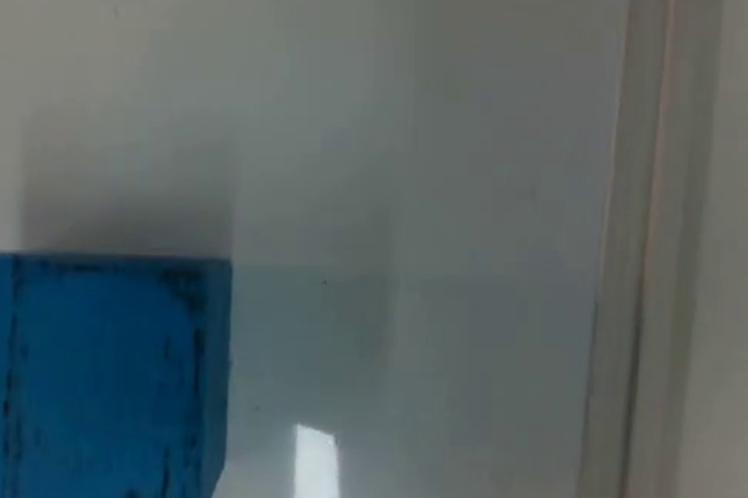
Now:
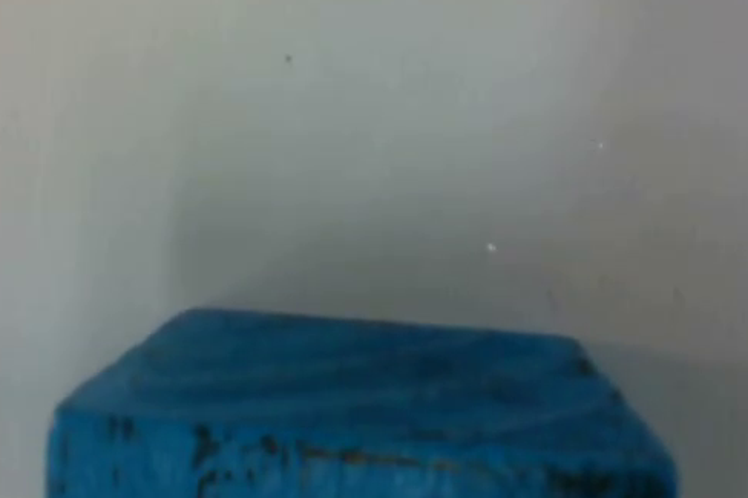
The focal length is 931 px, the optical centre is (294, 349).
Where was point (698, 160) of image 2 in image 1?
[167, 177]
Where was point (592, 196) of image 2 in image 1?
[120, 199]
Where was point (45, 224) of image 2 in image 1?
out of view
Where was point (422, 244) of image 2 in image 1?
[40, 231]
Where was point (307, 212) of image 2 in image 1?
out of view
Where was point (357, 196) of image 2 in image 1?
[3, 209]
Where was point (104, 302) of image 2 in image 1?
out of view
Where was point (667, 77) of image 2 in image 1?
[145, 137]
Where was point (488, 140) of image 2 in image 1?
[65, 174]
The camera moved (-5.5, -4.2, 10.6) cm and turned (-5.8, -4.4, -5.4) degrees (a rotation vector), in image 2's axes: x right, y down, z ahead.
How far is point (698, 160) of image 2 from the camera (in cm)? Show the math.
Same point in image 1: (167, 177)
Lens distortion: small
Without the rotation = (167, 177) rotated by (5.8, 4.4, 5.4) degrees = (258, 71)
Disparity in x = 258 - 698 = -440 px
Pixels from centre = 258 - 294 = -36 px
Depth = (focal length × move right - pixels from centre × move ahead) / disparity = (931 × (-5.5) - (-36) × 10.6) / (-440) = (-5120.5 - (-381.6)) / (-440) = -4738.9 / (-440) = 10.8 cm
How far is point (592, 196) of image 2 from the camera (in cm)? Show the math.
Same point in image 1: (120, 199)
Lens distortion: small
Without the rotation = (120, 199) rotated by (5.8, 4.4, 5.4) degrees = (209, 90)
Disparity in x = 209 - 592 = -383 px
Pixels from centre = 209 - 294 = -85 px
Depth = (focal length × move right - pixels from centre × move ahead) / disparity = (931 × (-5.5) - (-85) × 10.6) / (-383) = (-5120.5 - (-901)) / (-383) = -4219.5 / (-383) = 11.0 cm
